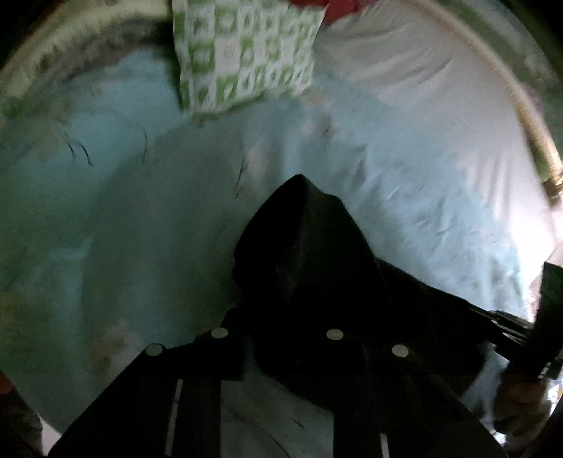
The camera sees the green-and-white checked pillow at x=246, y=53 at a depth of 215 millimeters.
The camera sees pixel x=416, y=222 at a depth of 293 millimeters.
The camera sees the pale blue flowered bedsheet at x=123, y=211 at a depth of 137 millimeters.
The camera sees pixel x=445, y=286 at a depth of 249 millimeters.
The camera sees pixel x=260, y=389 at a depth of 114 millimeters.
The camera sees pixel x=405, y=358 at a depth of 63 millimeters.
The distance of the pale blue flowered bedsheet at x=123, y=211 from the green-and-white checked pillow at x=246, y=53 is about 256 millimeters.
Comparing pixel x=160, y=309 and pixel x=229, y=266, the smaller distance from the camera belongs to pixel x=160, y=309.
